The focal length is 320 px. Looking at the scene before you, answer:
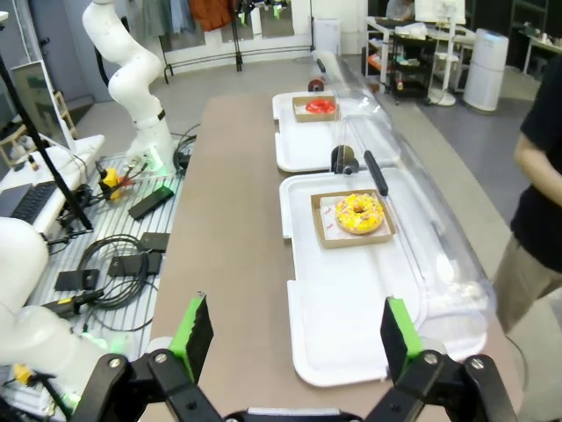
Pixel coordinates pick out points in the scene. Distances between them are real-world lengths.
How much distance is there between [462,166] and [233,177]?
81.79 inches

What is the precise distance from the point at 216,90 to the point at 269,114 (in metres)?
2.625

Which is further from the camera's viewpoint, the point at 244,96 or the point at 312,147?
the point at 244,96

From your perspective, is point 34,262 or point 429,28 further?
point 429,28

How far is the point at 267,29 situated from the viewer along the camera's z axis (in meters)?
3.657

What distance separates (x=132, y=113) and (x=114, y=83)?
0.133 metres

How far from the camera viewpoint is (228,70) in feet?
12.323

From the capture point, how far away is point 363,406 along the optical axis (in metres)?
0.382

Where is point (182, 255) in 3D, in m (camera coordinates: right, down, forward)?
(-0.197, 0.073, 0.610)

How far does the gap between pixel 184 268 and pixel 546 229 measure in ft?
2.577

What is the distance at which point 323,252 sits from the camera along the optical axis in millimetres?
578

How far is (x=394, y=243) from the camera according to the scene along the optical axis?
22.75 inches

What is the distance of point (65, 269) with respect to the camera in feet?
2.543

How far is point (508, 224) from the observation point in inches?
67.20

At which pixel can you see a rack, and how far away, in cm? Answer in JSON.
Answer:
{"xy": [106, 255], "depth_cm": 80.5}

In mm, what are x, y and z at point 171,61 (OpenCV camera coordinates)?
(-1446, -2071, 3675)

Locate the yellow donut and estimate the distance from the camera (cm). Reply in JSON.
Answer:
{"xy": [359, 212], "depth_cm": 61.5}

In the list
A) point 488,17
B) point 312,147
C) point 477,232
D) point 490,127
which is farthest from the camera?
point 488,17

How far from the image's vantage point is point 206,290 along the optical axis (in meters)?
0.548
